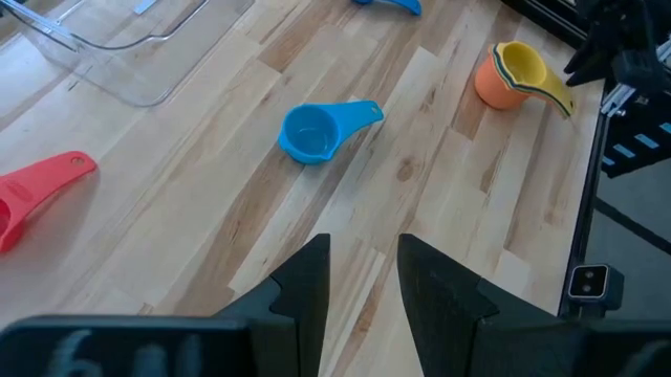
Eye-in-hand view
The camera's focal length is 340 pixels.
Q1. What distance separates the surface at [277, 24] from the camera? [centimeters]
A1. The range from the camera to the surface at [277, 24] is 45.5 cm.

Q2. How much farther from the viewer is the surface at [637, 183] than the surface at [401, 173]? [centimeters]
A2. From the viewpoint, the surface at [637, 183] is farther than the surface at [401, 173] by approximately 131.1 cm.

Q3. Along the viewing direction, how far away is the surface at [109, 191]? [centimeters]
A3. The range from the camera to the surface at [109, 191] is 33.6 cm.

Q4. Between the surface at [19, 164] and the surface at [121, 60], what's closest to the camera?
A4. In the comparison between the surface at [19, 164] and the surface at [121, 60], the closer to the camera is the surface at [19, 164].

Q5. In three-dimensional space, how far apart are the surface at [277, 24] and the surface at [19, 164]? [centimeters]
A5. A string stretched from the surface at [277, 24] to the surface at [19, 164] would measure 32.8 cm.

Q6. distance camera the surface at [654, 185]
[centimeters]
A6. The estimated depth of the surface at [654, 185] from the camera is 176.9 cm.

Q7. what's the real distance the surface at [401, 173] to the surface at [654, 185]
[centimeters]
A7. The distance separating the surface at [401, 173] and the surface at [654, 185] is roughly 207.8 cm.

